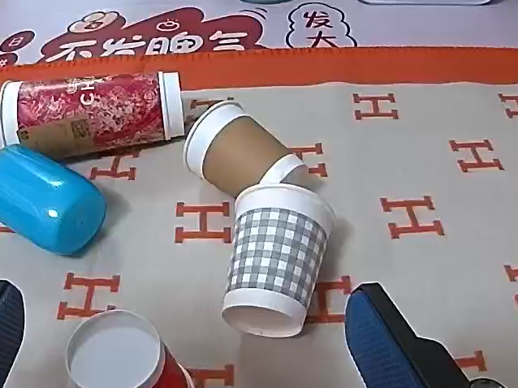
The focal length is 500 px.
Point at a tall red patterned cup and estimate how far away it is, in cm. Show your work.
Position in the image: (90, 115)
Edge pixels: (0, 124), (181, 109)
Size in the image = √((181 - 0)² + (124 - 109)²) = 182 px
True size ≈ 17.1 cm
Depth = focal length · true size / size in the image = 500 · 17.1 / 182 = 47.0 cm
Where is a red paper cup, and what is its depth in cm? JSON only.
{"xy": [134, 377], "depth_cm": 24.4}
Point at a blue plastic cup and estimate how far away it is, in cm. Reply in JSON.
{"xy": [40, 189], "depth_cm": 39.1}
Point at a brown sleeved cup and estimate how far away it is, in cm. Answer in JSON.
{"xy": [243, 150], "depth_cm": 38.9}
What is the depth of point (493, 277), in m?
0.33
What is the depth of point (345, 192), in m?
0.42
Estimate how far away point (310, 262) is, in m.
0.32
